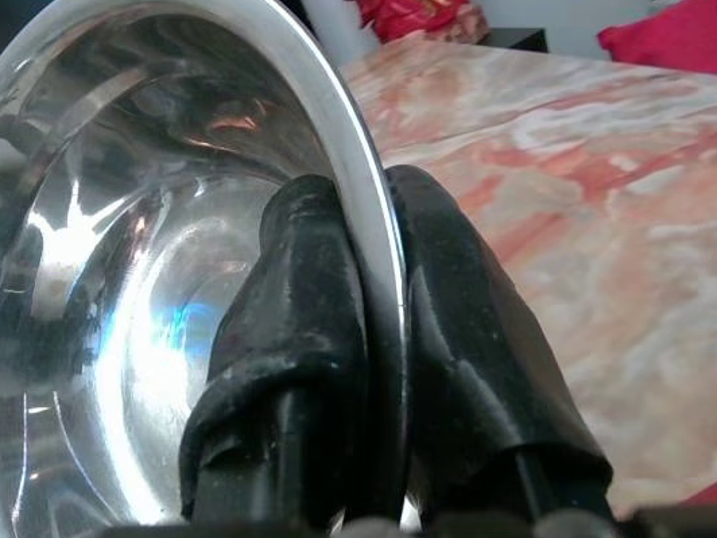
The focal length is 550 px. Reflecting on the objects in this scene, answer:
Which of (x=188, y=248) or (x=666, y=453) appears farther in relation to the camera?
(x=666, y=453)

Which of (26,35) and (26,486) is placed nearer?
(26,35)

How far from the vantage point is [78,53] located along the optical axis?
0.380 ft

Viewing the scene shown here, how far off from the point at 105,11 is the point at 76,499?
116mm

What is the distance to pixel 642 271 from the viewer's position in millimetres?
268

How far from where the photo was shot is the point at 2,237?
143mm

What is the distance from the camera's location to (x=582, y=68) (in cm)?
53.8

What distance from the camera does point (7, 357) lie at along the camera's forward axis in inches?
5.78

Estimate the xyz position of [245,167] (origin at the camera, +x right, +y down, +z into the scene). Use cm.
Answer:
(-2.6, -2.3, 12.7)

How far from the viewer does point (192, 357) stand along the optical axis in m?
0.135

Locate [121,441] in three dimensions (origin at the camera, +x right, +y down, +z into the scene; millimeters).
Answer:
(-62, 45, 140)

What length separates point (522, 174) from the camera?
1.295 ft

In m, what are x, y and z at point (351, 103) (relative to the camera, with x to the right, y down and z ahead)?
(-0.001, -0.021, 0.069)

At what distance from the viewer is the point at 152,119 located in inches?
5.09

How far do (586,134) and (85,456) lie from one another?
0.393m

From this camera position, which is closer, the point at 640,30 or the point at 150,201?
the point at 150,201

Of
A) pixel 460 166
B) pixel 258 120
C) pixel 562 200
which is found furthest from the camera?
pixel 460 166

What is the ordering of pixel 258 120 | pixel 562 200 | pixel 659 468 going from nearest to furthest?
pixel 258 120
pixel 659 468
pixel 562 200

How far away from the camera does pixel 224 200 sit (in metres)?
0.132

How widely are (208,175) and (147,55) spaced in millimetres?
30

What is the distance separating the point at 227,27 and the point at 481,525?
78mm

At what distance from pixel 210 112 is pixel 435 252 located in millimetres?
78

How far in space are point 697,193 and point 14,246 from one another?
0.323 meters
